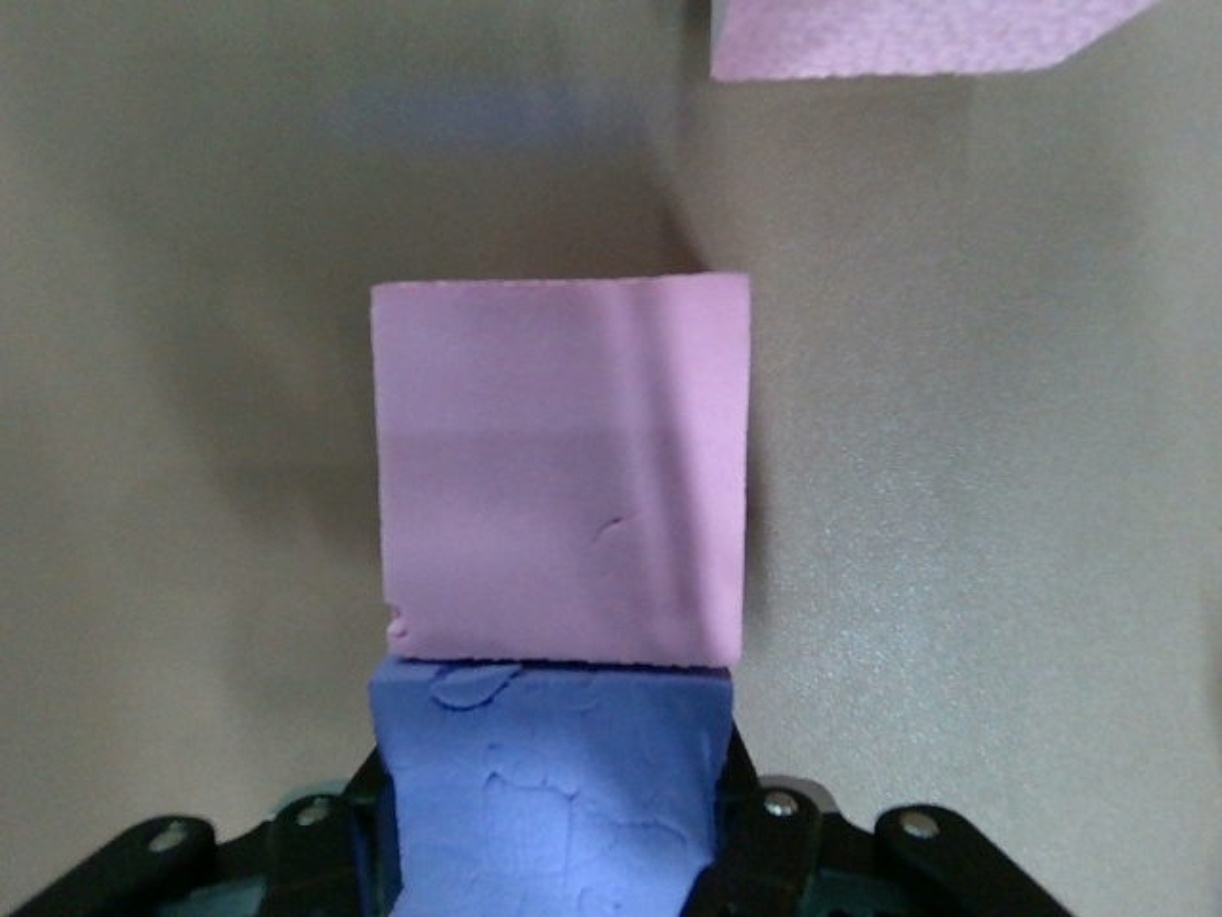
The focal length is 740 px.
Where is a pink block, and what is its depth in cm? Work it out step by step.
Pixel: (562, 419)
Edge pixels: (560, 281), (560, 660)
Apparent size = 660 − 281 = 379 px
Physical size ≈ 6.1 cm
Depth = focal length × physical size / apparent size = 740 × 6.1 / 379 = 11.9 cm
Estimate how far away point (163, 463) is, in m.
0.189
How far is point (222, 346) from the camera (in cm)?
18.3
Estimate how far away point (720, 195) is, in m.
0.165
